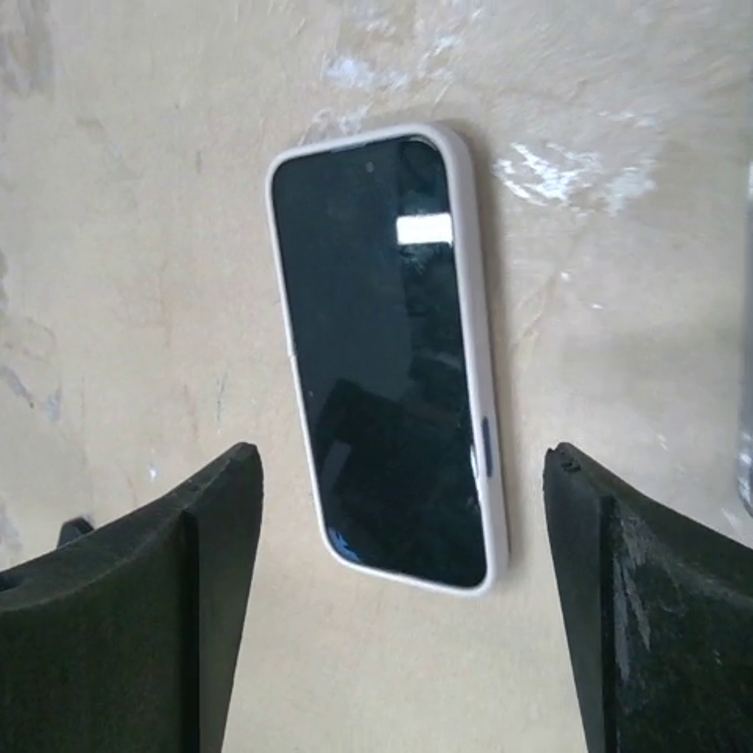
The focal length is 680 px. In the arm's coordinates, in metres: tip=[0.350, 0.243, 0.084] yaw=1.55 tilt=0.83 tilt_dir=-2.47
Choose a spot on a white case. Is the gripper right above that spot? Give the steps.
White case: pixel (438, 134)
Where the gripper would land: (541, 383)
Offset right in the picture ~ -0.028 m
Offset up in the picture ~ 0.070 m
Picture right, in the arm's axes = (cos(yaw), sin(yaw)) = (cos(1.55), sin(1.55)) = (0.021, 1.000)
Picture up, in the arm's axes = (-sin(yaw), cos(yaw)) = (-1.000, 0.021)
Move = offset right * picture right + offset up * picture up = -0.028 * (0.021, 1.000) + 0.070 * (-1.000, 0.021) = (-0.071, -0.027) m
Goal = tip + move = (0.350, 0.243) + (-0.071, -0.027) = (0.279, 0.216) m
Length of the move = sqrt((-0.071)**2 + (-0.027)**2) = 0.076 m
Lined up (within 0.02 m)? 0.076 >= 0.02, so no
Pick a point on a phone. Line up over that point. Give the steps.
Phone: pixel (372, 196)
Where the gripper would land: (541, 383)
Offset right in the picture ~ -0.051 m
Offset up in the picture ~ 0.054 m
Picture right, in the arm's axes = (cos(yaw), sin(yaw)) = (cos(1.55), sin(1.55)) = (0.021, 1.000)
Picture up, in the arm's axes = (-sin(yaw), cos(yaw)) = (-1.000, 0.021)
Move = offset right * picture right + offset up * picture up = -0.051 * (0.021, 1.000) + 0.054 * (-1.000, 0.021) = (-0.055, -0.050) m
Goal = tip + move = (0.350, 0.243) + (-0.055, -0.050) = (0.295, 0.193) m
Length of the move = sqrt((-0.055)**2 + (-0.050)**2) = 0.074 m
Already lined up (within 0.02 m)? 0.074 >= 0.02, so no
